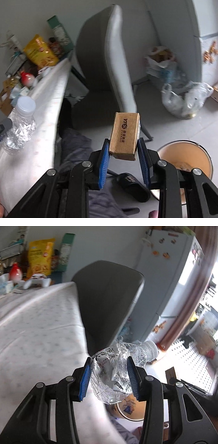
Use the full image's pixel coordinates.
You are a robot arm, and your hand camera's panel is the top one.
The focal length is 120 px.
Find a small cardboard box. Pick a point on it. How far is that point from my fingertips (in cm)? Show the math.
Where the fingertips would meet: pixel (124, 143), depth ≈ 12.9 cm
Small cardboard box: pixel (125, 135), depth ≈ 11.4 cm
Forward = object depth − fingertip depth = 11.4 − 12.9 = -1.5 cm
Right of the fingertips ≈ 0.1 cm
Down from the fingertips ≈ -1.2 cm
Straight-line distance = √(forward² + right² + down²) = √((-1.5)² + 0.1² + (-1.2)²) = 1.9 cm
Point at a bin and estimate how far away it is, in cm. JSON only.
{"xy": [197, 158], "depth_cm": 39.7}
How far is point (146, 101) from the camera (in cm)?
113.5
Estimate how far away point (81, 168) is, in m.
0.068
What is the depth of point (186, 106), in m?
0.763
